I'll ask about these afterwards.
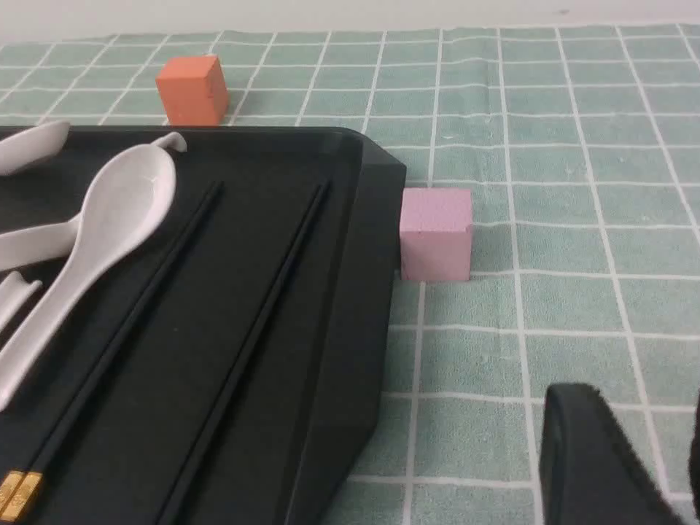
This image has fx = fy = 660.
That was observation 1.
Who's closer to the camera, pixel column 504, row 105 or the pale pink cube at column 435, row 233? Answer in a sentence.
Between pixel column 504, row 105 and the pale pink cube at column 435, row 233, the one closer to the camera is the pale pink cube at column 435, row 233.

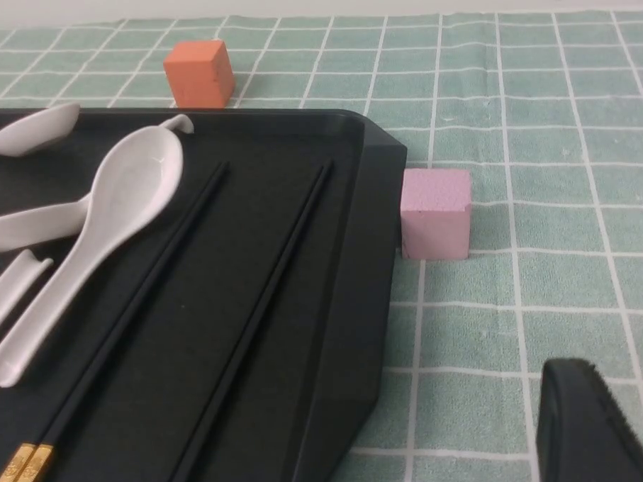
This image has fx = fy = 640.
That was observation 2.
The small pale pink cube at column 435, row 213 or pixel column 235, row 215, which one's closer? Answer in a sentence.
Comparing pixel column 235, row 215 and the small pale pink cube at column 435, row 213, the smaller distance from the camera belongs to the small pale pink cube at column 435, row 213.

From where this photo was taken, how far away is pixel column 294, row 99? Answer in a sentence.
Looking through the camera, pixel column 294, row 99 is about 466 millimeters away.

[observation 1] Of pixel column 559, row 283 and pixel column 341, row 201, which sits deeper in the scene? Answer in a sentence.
Of pixel column 559, row 283 and pixel column 341, row 201, the camera is farther from pixel column 341, row 201.

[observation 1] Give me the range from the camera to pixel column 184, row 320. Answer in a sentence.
Looking through the camera, pixel column 184, row 320 is about 319 millimeters away.

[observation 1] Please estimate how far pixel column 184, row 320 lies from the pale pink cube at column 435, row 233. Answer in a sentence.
Pixel column 184, row 320 and the pale pink cube at column 435, row 233 sit about 127 millimeters from each other.

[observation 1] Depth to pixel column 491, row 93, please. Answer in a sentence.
Pixel column 491, row 93 has a depth from the camera of 467 millimeters.

